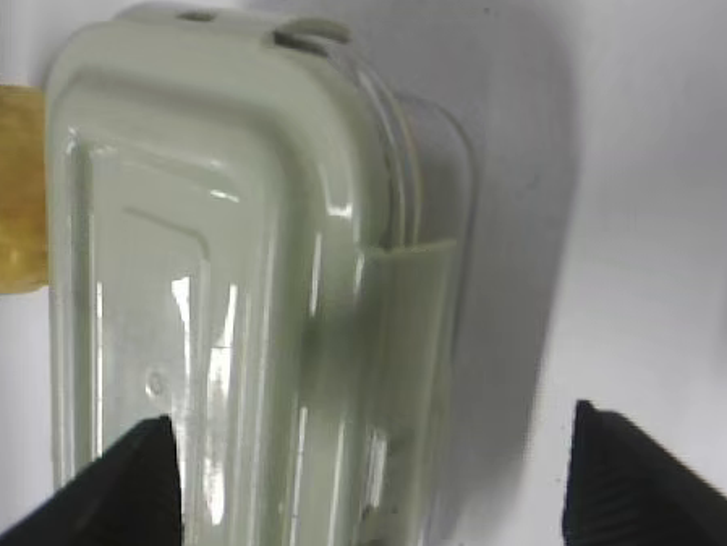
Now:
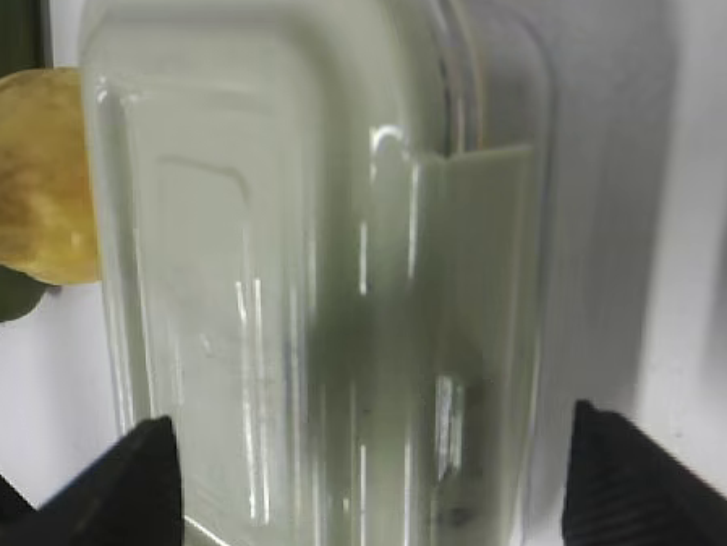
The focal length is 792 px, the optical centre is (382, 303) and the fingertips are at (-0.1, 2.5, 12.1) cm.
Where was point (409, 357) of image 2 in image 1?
[343, 411]
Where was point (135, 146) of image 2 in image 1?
[100, 194]
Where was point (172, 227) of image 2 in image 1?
[131, 272]
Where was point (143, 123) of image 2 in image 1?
[110, 176]
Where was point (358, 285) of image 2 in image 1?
[305, 348]
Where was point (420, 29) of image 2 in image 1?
[373, 143]
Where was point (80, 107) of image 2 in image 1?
[38, 141]
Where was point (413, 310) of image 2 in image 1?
[352, 373]
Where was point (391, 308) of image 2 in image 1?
[332, 370]
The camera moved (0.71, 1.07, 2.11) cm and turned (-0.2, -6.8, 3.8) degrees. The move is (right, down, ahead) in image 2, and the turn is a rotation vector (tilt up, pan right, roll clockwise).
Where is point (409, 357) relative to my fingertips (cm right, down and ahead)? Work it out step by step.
Same point in image 1: (343, 411)
Lens distortion: small
Corrected for the turn = (343, 411) rotated by (0.2, 6.8, -3.8) degrees = (444, 408)
Disparity in y = 408 - 357 = 51 px
Pixels from centre = 408 - 303 = 105 px
Depth = (focal length * move down - pixels from centre * move ahead) / disparity = (792 * 1.07 - 105 * 2.11) / 51 = (847.44 - 221.55) / 51 = 625.89 / 51 = 12.3 cm
Right of the camera = (x - centre x) * depth / focal length = (409 - 382) * 12.3 / 792 = 0.4 cm
Down from the camera = (y - centre y) * depth / focal length = (357 - 303) * 12.3 / 792 = 0.8 cm
From the fingertips = (right, down, depth) - fingertips = (0.4, 0.8, 12.3) - (-0.1, 2.5, 12.1) = (0.5, -1.7, 0.2) cm
If I closed now, would that point be between the fingertips? maybe
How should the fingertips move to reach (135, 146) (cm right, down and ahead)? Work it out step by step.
Same point in image 1: (100, 194)
Lens distortion: small
Corrected for the turn = (100, 194) rotated by (0.2, 6.8, -3.8) degrees = (196, 210)
Disparity in y = 210 - 146 = 64 px
Pixels from centre = 210 - 303 = -93 px
Depth = (focal length * move down - pixels from centre * move ahead) / disparity = (792 * 1.07 - (-93) * 2.11) / 64 = (847.44 - (-196.23)) / 64 = 1043.67 / 64 = 16.3 cm
Right of the camera = (x - centre x) * depth / focal length = (135 - 382) * 16.3 / 792 = -5.1 cm
Down from the camera = (y - centre y) * depth / focal length = (146 - 303) * 16.3 / 792 = -3.2 cm
From the fingertips = (right, down, depth) - fingertips = (-5.1, -3.2, 16.3) - (-0.1, 2.5, 12.1) = (-5.0, -5.7, 4.2) cm
If I closed now, would that point be between the fingertips? no
